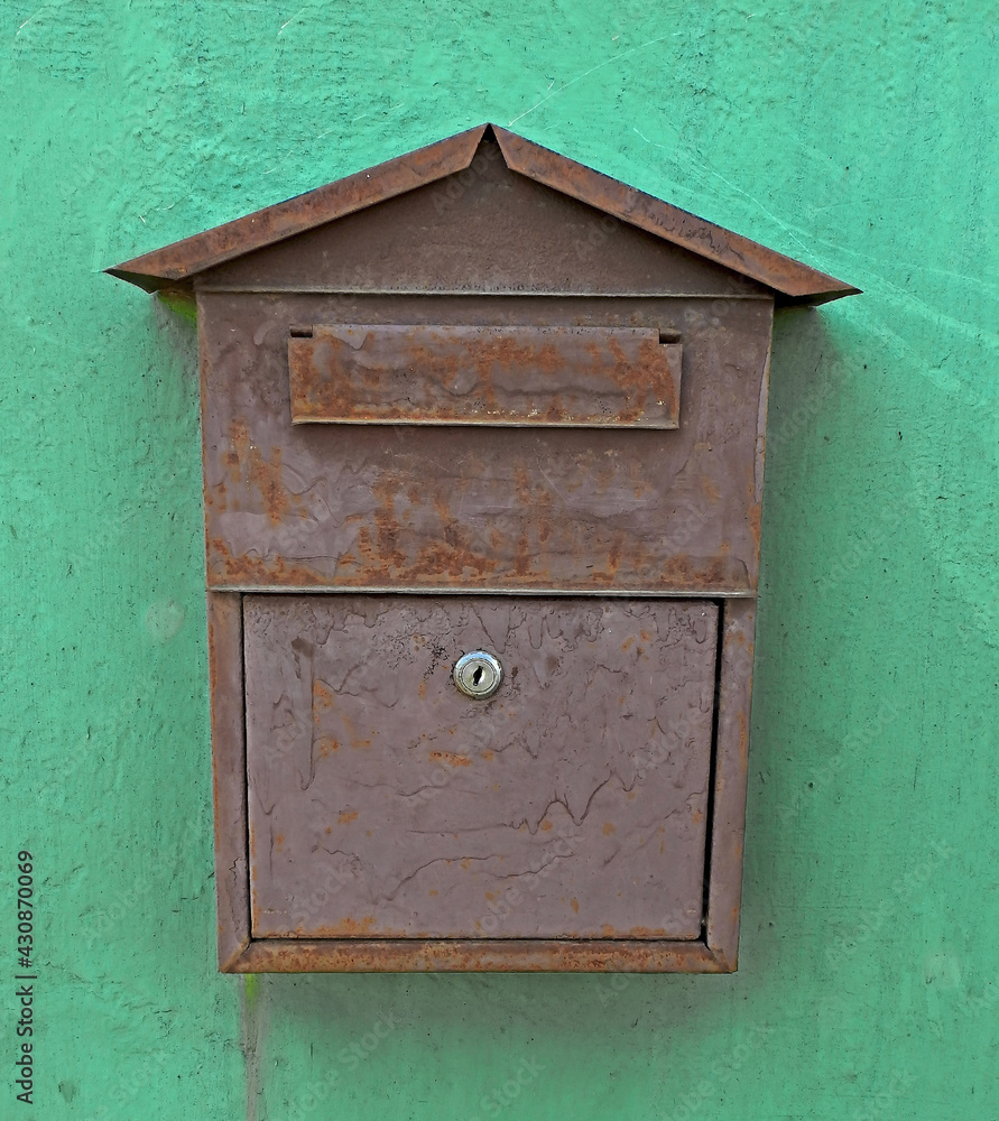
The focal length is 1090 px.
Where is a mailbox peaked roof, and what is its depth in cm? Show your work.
Location: (447, 164)
Endpoints: (105, 270), (857, 293)
Size in the image = sqrt((857 - 105)^2 + (293 - 270)^2) = 752 px
Actual size: about 29.9 cm
Distance from the camera = focal length * actual size / size in the image = 1090 * 29.9 / 752 = 43.3 cm
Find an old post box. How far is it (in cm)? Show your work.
Location: (479, 563)
Endpoints: (479, 966), (486, 126)
Size in the image = sqrt((486 - 479)^2 + (966 - 126)^2) = 840 px
Actual size: about 35.1 cm
Distance from the camera = focal length * actual size / size in the image = 1090 * 35.1 / 840 = 45.5 cm
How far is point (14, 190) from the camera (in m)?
0.519
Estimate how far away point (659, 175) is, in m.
0.523
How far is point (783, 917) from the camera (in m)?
0.558
